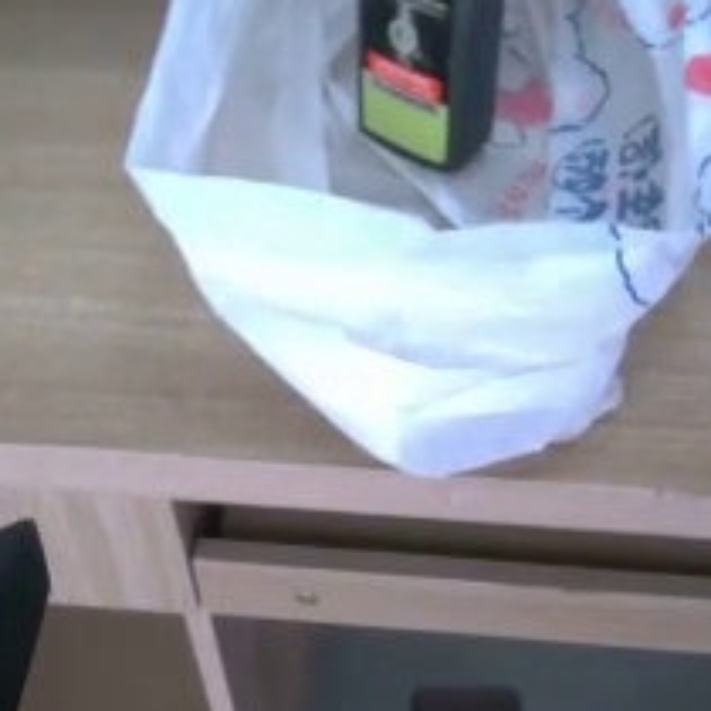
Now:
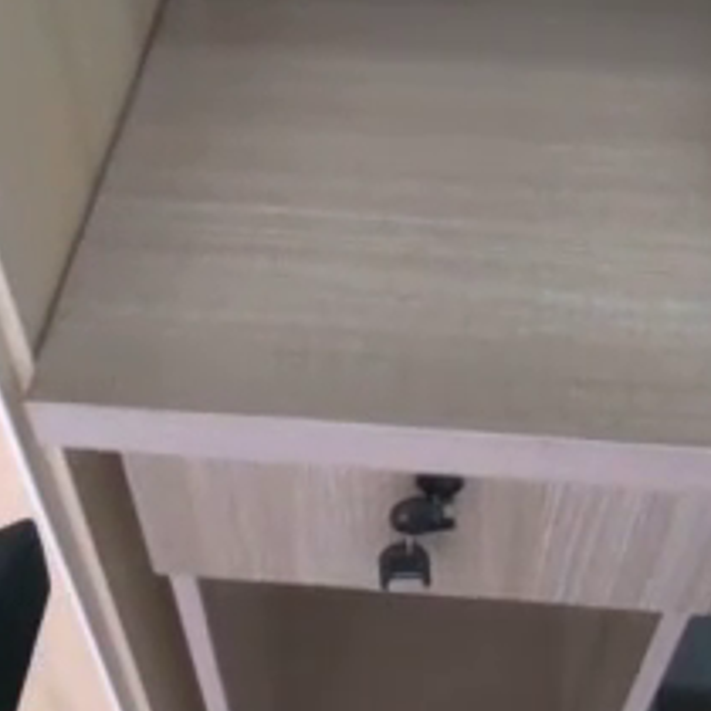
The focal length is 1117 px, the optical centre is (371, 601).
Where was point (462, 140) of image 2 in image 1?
out of view
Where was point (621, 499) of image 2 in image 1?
[40, 498]
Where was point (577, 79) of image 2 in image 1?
[81, 79]
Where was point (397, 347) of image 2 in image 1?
out of view
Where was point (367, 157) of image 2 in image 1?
out of view
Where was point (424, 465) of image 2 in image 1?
out of view
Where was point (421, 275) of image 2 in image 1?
out of view
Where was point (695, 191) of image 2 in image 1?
hidden
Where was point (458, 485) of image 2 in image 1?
out of view
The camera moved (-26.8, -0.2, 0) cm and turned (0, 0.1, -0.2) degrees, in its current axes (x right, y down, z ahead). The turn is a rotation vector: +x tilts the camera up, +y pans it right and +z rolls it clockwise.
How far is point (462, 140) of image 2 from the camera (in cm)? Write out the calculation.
Match in image 1: out of view, so can't triangulate
Depth by eye ≈ 56.7 cm
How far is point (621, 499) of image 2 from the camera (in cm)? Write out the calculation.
Match in image 1: (40, 498)
Lens distortion: small
Corrected for the turn = (40, 498) rotated by (0, -0.1, 0.2) degrees = (38, 497)
Disparity in x = 38 − 621 = -583 px
Pixels from centre = 38 − 371 = -333 px
Depth = (focal length × move right − pixels from centre × move ahead) ÷ disparity = (1117 × (-26.8) − (-333) × 0) ÷ (-583) = (-29935.6 − 0) ÷ (-583) = -29935.6 ÷ (-583) = 51.3 cm
